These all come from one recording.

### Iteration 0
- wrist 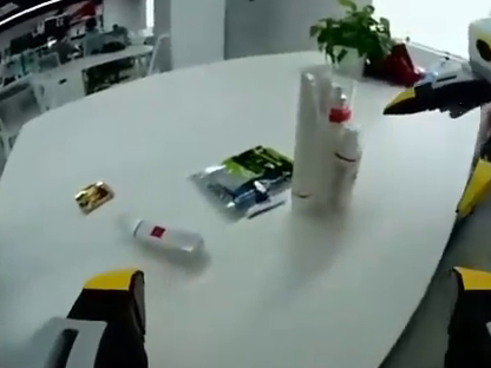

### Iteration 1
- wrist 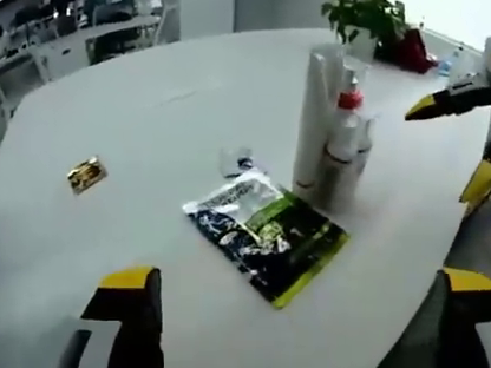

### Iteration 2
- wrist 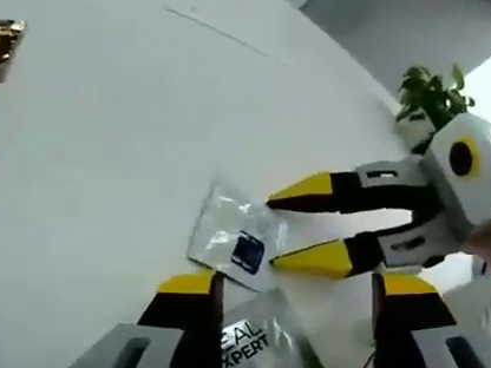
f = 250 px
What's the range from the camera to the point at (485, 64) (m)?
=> ~1.270 m
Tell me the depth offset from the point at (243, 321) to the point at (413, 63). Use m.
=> ~1.725 m
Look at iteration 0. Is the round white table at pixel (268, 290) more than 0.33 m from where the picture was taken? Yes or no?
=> no
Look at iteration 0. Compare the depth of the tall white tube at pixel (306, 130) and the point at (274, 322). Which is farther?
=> the tall white tube at pixel (306, 130)
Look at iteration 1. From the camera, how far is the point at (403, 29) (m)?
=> ~0.690 m
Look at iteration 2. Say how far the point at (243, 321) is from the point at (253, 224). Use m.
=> ~0.066 m
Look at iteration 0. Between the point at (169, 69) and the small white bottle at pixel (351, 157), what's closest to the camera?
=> the small white bottle at pixel (351, 157)
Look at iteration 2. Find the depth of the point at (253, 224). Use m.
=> ~0.167 m
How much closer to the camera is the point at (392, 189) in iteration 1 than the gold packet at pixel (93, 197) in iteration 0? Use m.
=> 0.049 m
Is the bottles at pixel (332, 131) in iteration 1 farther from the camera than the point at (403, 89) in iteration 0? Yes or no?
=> no
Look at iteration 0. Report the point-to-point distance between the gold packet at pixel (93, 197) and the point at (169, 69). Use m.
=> ~2.733 m
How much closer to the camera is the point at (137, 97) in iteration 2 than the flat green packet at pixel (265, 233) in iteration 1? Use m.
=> 0.112 m
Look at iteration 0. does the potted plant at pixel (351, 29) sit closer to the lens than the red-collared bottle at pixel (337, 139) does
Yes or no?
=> no
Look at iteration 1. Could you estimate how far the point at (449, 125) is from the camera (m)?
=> ~0.459 m
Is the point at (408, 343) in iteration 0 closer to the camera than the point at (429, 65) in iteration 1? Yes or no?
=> yes
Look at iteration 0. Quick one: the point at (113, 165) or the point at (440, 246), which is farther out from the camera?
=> the point at (113, 165)
